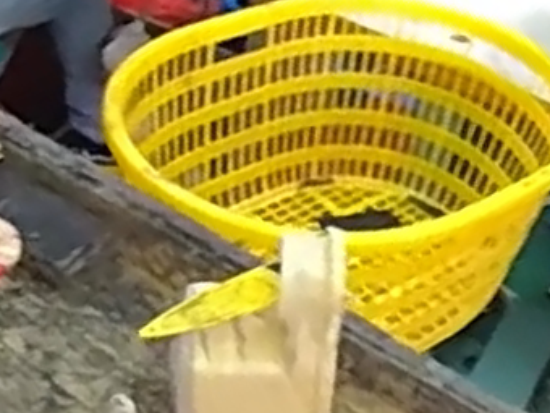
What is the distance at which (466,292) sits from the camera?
1.356m

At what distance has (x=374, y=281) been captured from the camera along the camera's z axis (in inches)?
44.55

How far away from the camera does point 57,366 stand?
978 millimetres

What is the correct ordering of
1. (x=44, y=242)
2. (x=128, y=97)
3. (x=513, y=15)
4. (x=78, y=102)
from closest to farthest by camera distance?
1. (x=44, y=242)
2. (x=128, y=97)
3. (x=513, y=15)
4. (x=78, y=102)

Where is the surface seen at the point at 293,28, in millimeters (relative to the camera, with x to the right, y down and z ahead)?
(26, -251, 1502)

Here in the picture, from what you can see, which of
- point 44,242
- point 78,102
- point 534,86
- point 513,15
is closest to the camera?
point 44,242

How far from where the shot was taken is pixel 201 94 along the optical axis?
1.446 m

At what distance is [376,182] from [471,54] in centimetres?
24.2

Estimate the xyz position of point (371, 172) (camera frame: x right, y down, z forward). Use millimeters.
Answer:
(147, -52, 1636)

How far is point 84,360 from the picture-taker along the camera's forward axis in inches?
38.90

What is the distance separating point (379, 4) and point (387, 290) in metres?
0.550

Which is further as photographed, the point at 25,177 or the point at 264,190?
the point at 264,190

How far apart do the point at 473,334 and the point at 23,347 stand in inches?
42.56

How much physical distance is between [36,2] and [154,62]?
2.461ft

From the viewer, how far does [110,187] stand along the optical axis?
3.523ft

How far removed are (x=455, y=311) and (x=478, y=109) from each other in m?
0.332

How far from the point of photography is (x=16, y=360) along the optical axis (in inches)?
38.49

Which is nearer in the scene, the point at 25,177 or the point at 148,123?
the point at 25,177

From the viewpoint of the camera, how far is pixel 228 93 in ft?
4.833

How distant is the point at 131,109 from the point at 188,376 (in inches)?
22.27

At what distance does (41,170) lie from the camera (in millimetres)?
1113

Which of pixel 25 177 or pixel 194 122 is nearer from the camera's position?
pixel 25 177

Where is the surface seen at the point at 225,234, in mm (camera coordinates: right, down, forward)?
(-49, 27, 1081)
